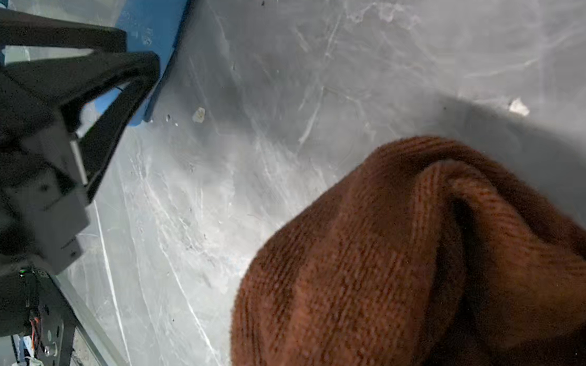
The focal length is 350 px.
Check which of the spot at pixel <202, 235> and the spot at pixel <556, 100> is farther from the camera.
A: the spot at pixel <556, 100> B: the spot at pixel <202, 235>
B

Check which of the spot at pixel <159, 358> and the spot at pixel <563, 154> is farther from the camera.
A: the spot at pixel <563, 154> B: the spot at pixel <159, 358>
B

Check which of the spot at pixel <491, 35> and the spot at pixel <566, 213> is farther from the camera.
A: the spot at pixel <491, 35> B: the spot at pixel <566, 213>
A

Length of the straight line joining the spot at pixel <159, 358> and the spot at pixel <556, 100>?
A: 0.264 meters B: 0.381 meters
A

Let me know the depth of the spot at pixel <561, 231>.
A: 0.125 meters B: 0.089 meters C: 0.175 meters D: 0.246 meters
B

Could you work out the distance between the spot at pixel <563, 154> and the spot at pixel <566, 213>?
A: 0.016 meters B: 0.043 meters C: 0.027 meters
A

